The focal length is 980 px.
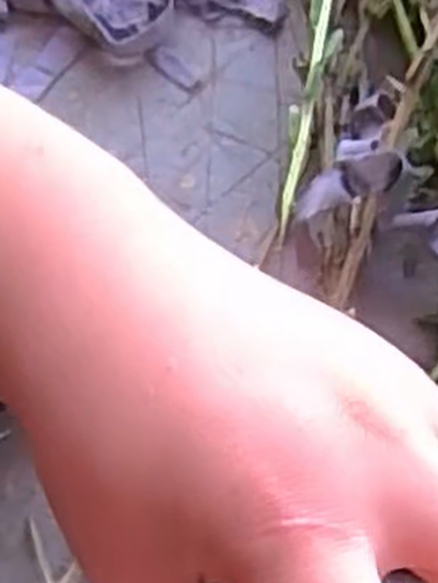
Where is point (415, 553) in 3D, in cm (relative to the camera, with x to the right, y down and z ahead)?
(4.1, 5.4, 19.8)

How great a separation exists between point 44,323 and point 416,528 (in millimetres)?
91

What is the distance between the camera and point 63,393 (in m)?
0.217

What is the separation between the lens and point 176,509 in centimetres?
20.0

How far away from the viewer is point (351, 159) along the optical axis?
0.792 metres

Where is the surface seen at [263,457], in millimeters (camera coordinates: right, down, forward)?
(9, 33, 195)

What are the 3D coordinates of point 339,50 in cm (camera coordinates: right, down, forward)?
(10.4, -20.3, 86.2)

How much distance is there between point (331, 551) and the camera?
0.610 ft

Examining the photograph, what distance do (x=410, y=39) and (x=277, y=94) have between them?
4.97 inches

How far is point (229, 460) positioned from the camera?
196 mm

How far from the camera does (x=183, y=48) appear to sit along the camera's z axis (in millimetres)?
931

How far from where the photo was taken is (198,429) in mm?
201

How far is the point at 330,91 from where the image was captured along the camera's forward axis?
2.760 ft

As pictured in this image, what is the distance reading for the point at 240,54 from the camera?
92.9 centimetres
